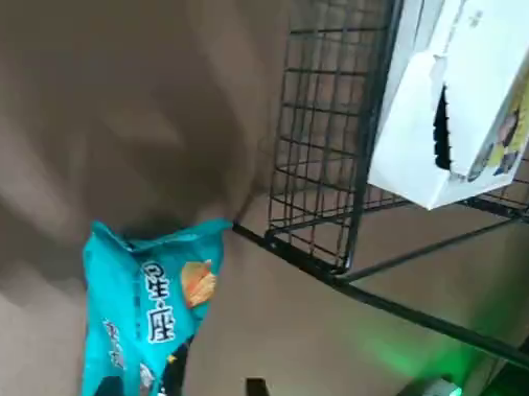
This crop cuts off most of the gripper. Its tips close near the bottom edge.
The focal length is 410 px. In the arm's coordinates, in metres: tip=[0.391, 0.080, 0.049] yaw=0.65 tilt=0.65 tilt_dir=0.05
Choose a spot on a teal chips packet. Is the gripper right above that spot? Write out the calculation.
Teal chips packet: pixel (146, 339)
Spot straight below the gripper: (140, 334)
Gap right in the picture ≈ -0.014 m
Gap up in the picture ≈ 0.033 m
Picture right, in the arm's axes = (cos(yaw), sin(yaw)) = (cos(0.65), sin(0.65)) = (0.796, 0.605)
Picture up, in the arm's axes = (-sin(yaw), cos(yaw)) = (-0.605, 0.796)
Move = gap right * picture right + gap up * picture up = -0.014 * (0.796, 0.605) + 0.033 * (-0.605, 0.796) = (-0.031, 0.018) m
Goal = tip + move = (0.391, 0.080) + (-0.031, 0.018) = (0.360, 0.098) m
Distance to move = sqrt((-0.031)^2 + 0.018^2) = 0.036 m
Lined up (within 0.02 m)? 0.036 >= 0.02, so no
